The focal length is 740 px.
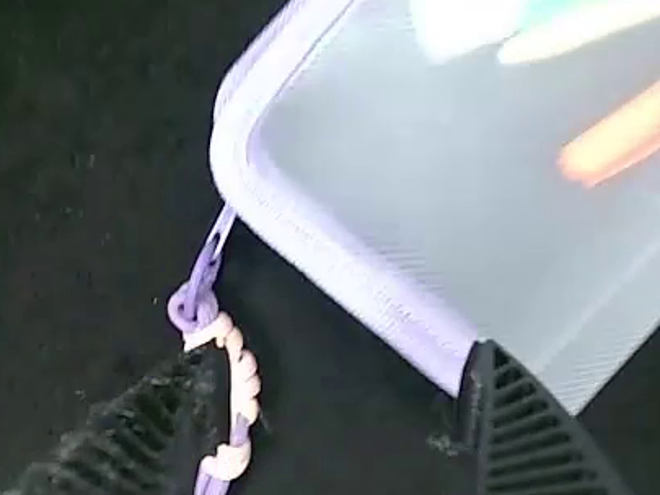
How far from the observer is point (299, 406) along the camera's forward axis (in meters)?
0.22

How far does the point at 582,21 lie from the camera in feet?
0.63

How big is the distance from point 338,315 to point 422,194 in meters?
0.04

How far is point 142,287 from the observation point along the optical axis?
0.690 ft

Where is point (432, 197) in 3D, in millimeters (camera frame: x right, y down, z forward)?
(28, -13, 203)

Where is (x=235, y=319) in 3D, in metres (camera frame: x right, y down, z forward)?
(-0.027, 0.021, 0.213)

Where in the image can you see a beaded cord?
[246,389]

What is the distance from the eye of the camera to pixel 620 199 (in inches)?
8.21

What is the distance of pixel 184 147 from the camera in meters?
0.20

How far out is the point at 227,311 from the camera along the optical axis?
0.21 m

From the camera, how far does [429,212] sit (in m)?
0.20

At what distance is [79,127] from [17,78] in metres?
0.02

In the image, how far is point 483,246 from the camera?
0.671ft

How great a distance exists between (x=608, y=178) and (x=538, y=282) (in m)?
0.03

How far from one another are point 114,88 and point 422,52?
0.271ft
